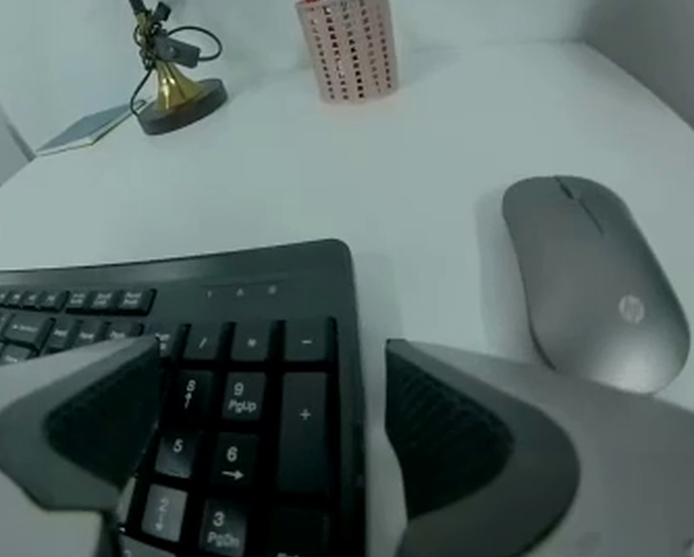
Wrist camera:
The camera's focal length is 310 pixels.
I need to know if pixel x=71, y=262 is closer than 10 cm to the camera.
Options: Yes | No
No
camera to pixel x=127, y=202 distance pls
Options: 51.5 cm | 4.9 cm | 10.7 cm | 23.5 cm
23.5 cm
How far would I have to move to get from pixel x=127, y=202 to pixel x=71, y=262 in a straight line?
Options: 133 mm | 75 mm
75 mm
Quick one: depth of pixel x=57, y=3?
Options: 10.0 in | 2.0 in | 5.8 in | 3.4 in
10.0 in
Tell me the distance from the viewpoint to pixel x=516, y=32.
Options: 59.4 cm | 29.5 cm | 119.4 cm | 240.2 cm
29.5 cm
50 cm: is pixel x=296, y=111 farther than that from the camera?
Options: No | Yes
No
